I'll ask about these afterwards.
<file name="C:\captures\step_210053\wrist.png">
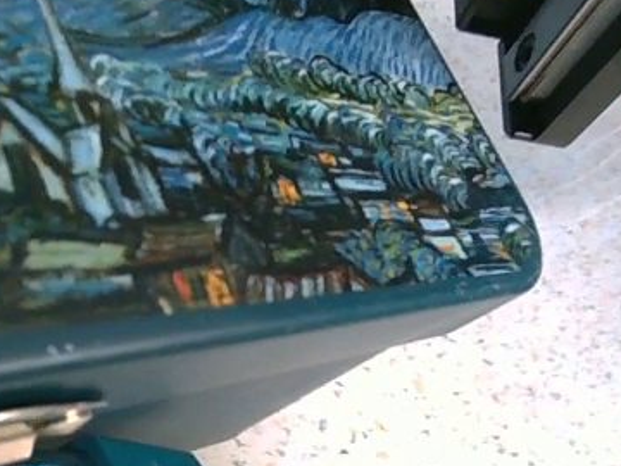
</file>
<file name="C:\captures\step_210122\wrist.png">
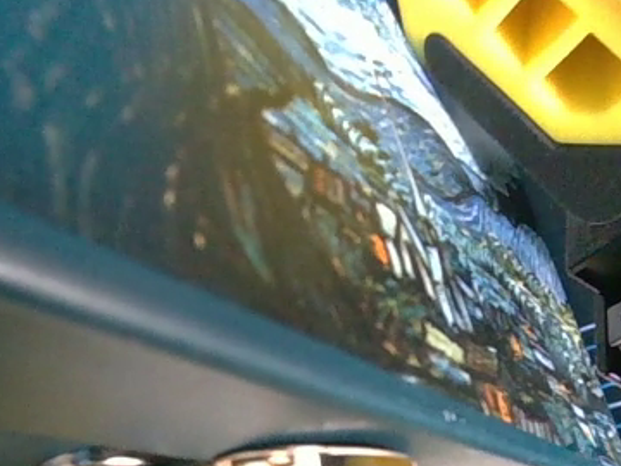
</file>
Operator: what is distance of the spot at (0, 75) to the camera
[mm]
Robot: 44mm.
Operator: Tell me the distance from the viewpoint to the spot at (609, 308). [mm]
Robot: 140mm.
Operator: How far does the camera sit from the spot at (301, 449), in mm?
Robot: 70mm.
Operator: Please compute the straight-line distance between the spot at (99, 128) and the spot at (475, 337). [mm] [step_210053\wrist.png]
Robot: 186mm.
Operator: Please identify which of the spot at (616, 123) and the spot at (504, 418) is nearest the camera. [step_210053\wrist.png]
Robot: The spot at (504, 418).
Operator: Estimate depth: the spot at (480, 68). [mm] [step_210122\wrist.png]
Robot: 108mm.
